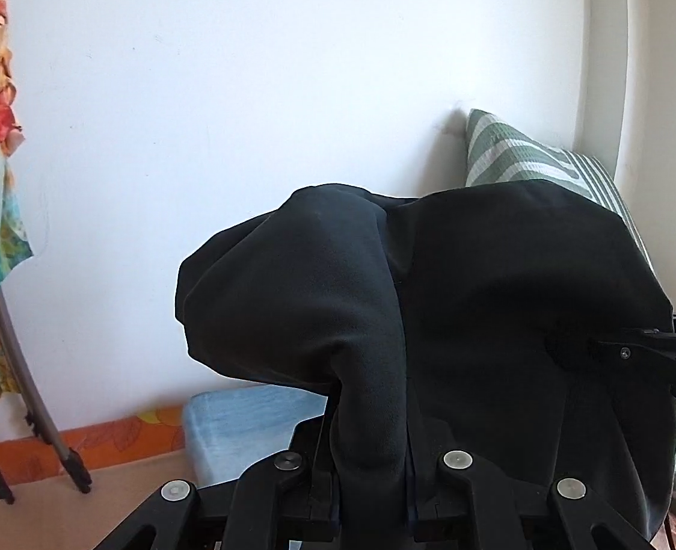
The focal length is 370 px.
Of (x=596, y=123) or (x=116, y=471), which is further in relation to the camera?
(x=596, y=123)

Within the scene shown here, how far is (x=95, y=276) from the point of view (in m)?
0.32

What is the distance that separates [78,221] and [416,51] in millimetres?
457

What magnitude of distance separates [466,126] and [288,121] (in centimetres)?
29.9

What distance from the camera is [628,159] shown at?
0.76 meters

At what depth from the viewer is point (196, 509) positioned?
0.205 ft

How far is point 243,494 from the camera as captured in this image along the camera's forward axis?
0.07 m

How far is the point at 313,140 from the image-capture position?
407 mm

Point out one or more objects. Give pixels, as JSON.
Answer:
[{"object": "black pants", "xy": [439, 303]}]

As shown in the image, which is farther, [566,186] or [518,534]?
[566,186]

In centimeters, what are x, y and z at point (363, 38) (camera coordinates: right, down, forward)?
(2.4, -29.1, 38.6)

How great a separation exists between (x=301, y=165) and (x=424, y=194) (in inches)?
8.31

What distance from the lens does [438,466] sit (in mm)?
71

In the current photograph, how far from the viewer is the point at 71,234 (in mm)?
290

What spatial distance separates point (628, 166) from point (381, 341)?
110.4 centimetres

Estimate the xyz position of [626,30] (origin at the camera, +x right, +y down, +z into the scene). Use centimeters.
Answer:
(70.1, -64.2, 55.9)

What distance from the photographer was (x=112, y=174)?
29.8cm

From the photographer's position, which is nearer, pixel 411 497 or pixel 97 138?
pixel 411 497
